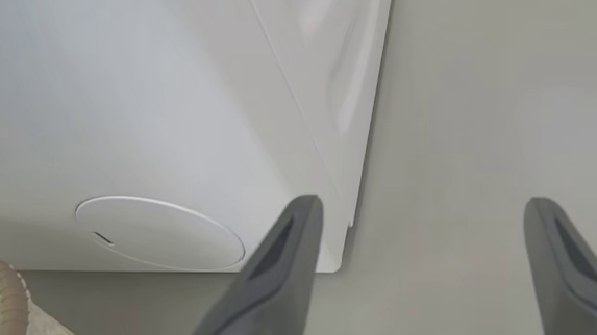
Is the round cover at pixel (159, 233) in excess of 0.16 meters from the lens?

Yep.

By what amount is the surface at (85, 294) deeper than the washing machine at pixel (54, 15) (meters)?

0.229 meters.

The surface at (295, 72) to the washing machine at pixel (54, 15), how far (meters)?

0.127 meters.

